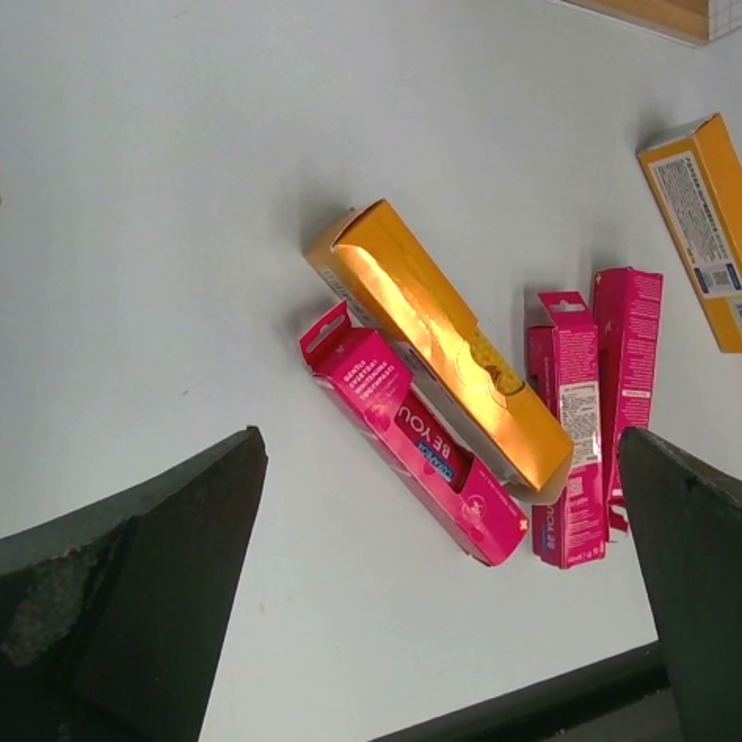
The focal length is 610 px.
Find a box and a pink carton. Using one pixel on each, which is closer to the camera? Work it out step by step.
Box: at (694, 170), depth ~ 43.1 cm
Pink carton: at (352, 361), depth ~ 31.3 cm
Depths: 31.3 < 43.1
Closer: pink carton
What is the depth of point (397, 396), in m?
0.33
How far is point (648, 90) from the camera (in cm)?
46.1
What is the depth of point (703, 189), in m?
0.43
